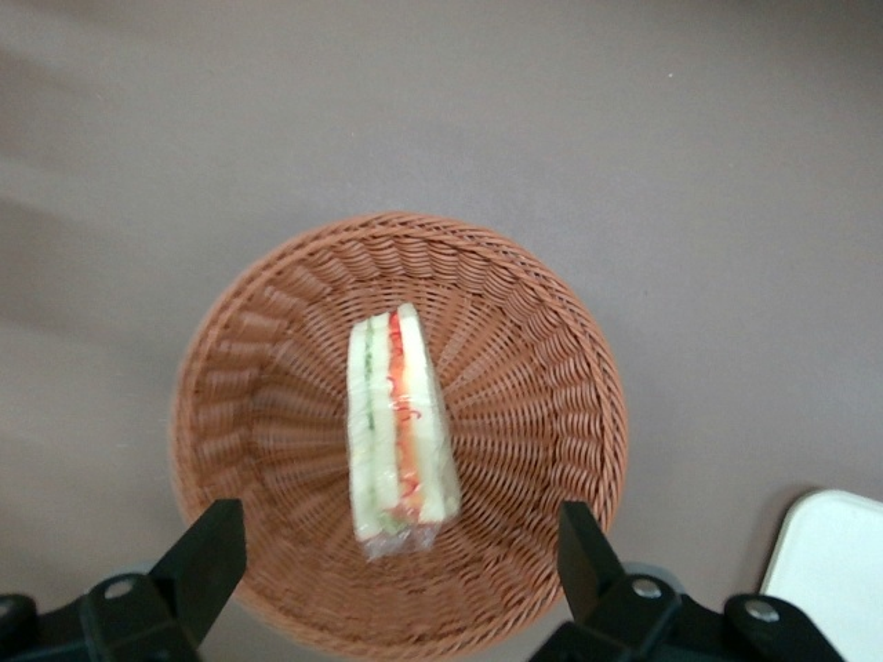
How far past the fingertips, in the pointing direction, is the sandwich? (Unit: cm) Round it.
13 cm
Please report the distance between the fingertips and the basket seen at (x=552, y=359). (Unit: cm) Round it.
23 cm
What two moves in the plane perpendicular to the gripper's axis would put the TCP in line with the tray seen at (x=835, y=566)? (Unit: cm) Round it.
Right 31 cm / down 16 cm
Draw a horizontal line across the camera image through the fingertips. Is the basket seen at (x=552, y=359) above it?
Yes
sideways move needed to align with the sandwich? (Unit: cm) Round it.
Left 1 cm
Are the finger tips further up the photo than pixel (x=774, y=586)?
Yes
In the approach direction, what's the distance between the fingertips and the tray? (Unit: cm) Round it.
21 cm
